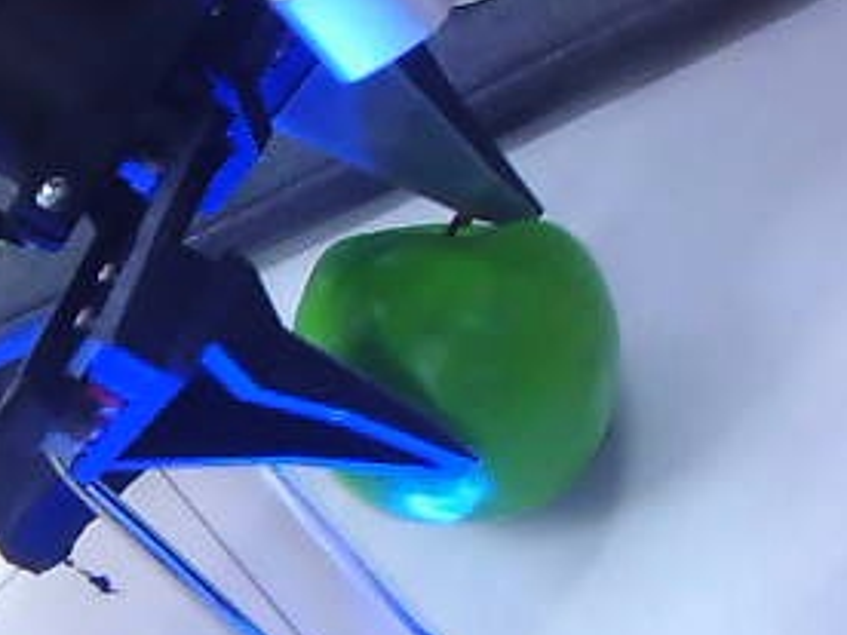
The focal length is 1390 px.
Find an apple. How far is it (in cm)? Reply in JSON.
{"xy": [486, 326], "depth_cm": 32.0}
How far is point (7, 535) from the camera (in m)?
0.944
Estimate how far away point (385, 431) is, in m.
0.297
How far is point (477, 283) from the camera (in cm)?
32.4
